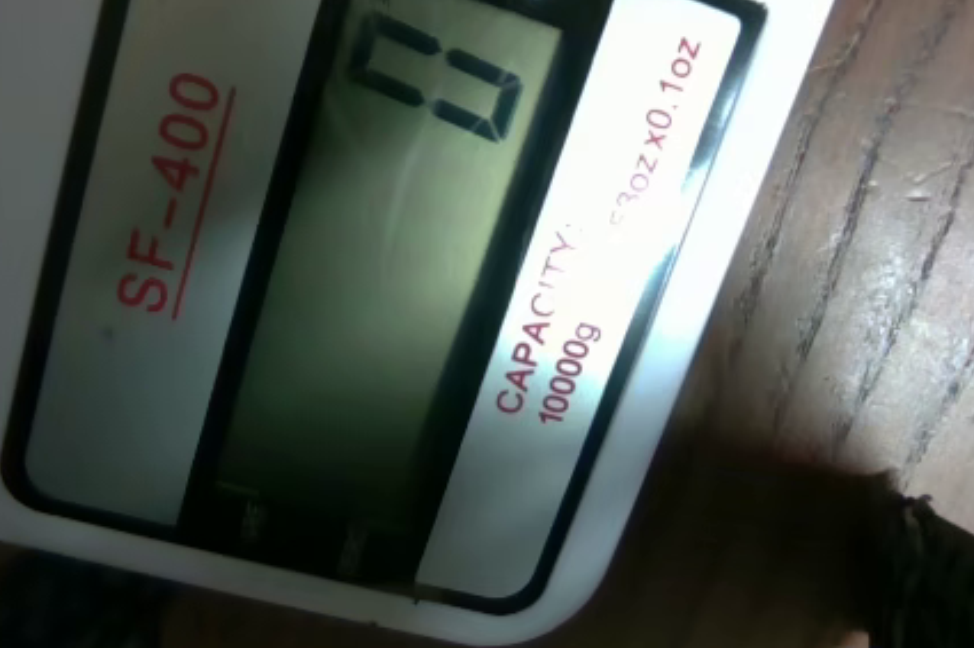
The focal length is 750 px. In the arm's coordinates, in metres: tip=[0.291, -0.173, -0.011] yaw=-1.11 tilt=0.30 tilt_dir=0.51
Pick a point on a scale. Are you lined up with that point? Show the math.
Scale: pixel (278, 159)
Going straight down, the gripper lands at: (512, 553)
Error right in the image ≈ -0.023 m
Error up in the image ≈ 0.049 m
Image right, in the arm's axes = (cos(yaw), sin(yaw)) = (cos(-1.11), sin(-1.11)) = (0.445, -0.896)
Image up, in the arm's axes = (-sin(yaw), cos(yaw)) = (0.896, 0.445)
Move = error right · image right + error up · image up = -0.023 · (0.445, -0.896) + 0.049 · (0.896, 0.445) = (0.034, 0.042) m
New position = tip + move = (0.291, -0.173) + (0.034, 0.042) = (0.325, -0.131) m
Length of the move = √(0.034² + 0.042²) = 0.054 m
Lined up (within 0.02 m)? 0.054 ≥ 0.02, so no
